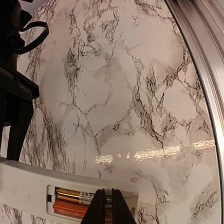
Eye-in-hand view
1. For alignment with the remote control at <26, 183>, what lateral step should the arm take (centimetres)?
Left: 5.8 cm
